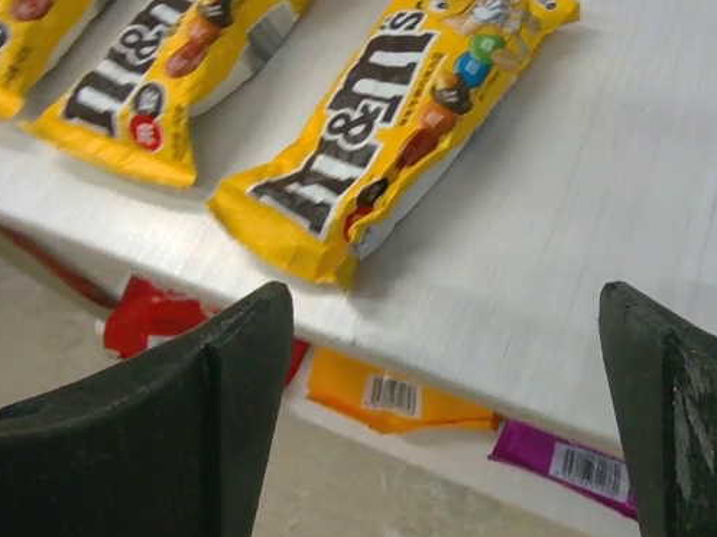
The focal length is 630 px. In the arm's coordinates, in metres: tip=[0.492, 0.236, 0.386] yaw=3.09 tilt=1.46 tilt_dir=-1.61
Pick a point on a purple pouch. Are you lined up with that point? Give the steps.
Purple pouch: at (570, 464)
Going straight down, the gripper lands at: (457, 334)
Error right in the image ≈ 0.041 m
Error up in the image ≈ 0.013 m (measured parallel to the ground, though from here the point appears below the landing spot)
Image right, in the arm's axes = (cos(yaw), sin(yaw)) = (cos(3.09), sin(3.09)) = (-0.999, 0.052)
Image up, in the arm's axes = (-sin(yaw), cos(yaw)) = (-0.052, -0.999)
Move = error right × image right + error up × image up = 0.041 × (-0.999, 0.052) + 0.013 × (-0.052, -0.999) = (-0.042, -0.011) m
New position = tip + move = (0.492, 0.236) + (-0.042, -0.011) = (0.450, 0.225) m
Length of the move = √((-0.042)² + (-0.011)²) = 0.043 m
Lined up (within 0.02 m)? 0.043 ≥ 0.02, so no
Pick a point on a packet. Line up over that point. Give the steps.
Packet: at (311, 208)
Going straight down, the gripper lands at: (457, 334)
Error right in the image ≈ -0.039 m
Error up in the image ≈ 0.032 m
Image right, in the arm's axes = (cos(yaw), sin(yaw)) = (cos(3.09), sin(3.09)) = (-0.999, 0.052)
Image up, in the arm's axes = (-sin(yaw), cos(yaw)) = (-0.052, -0.999)
Move = error right × image right + error up × image up = -0.039 × (-0.999, 0.052) + 0.032 × (-0.052, -0.999) = (0.037, -0.034) m
New position = tip + move = (0.492, 0.236) + (0.037, -0.034) = (0.529, 0.202) m
Length of the move = √(0.037² + (-0.034)²) = 0.050 m
Lined up before moving (within 0.02 m)? 0.050 ≥ 0.02, so no
